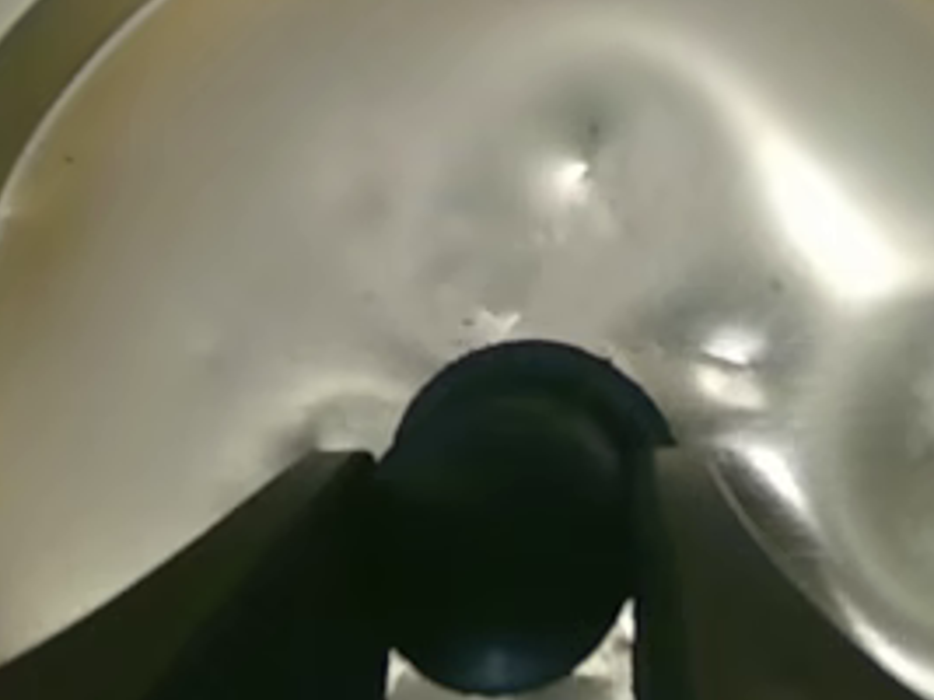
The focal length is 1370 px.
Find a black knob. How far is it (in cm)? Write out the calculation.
Pixel: (515, 505)
Opposite edges: (462, 690), (549, 340)
Span in the image = sqrt((549 - 462)^2 + (690 - 340)^2) = 361 px
Actual span ≈ 3.3 cm
Distance = focal length * actual span / span in the image = 1370 * 3.3 / 361 = 12.5 cm
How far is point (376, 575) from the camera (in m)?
0.121
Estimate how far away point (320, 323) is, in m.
0.138
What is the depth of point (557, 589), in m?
0.119
